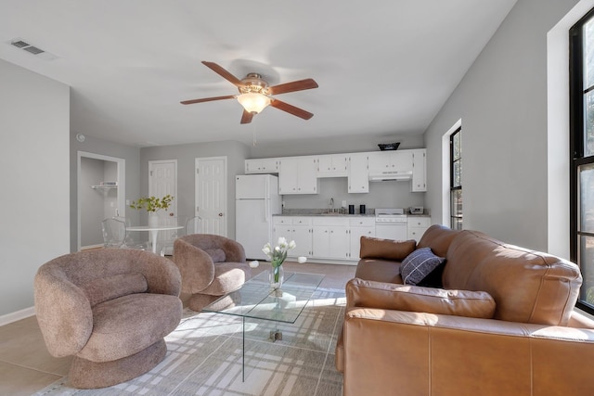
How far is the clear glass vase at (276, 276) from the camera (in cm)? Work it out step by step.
Edges: (276, 266), (276, 289)
Real size ≈ 20.4 cm
Size in pixels = 289 − 266 = 23 px
Focal length ≈ 250 px
Depth = focal length × real size / size in pixels = 250 × 20.4 / 23 = 221.7 cm
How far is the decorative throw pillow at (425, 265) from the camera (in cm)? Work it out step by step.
Edges: (399, 266), (444, 266)
Real size ≈ 35.4 cm
Size in pixels = 444 − 399 = 45 px
Depth = focal length × real size / size in pixels = 250 × 35.4 / 45 = 196.7 cm
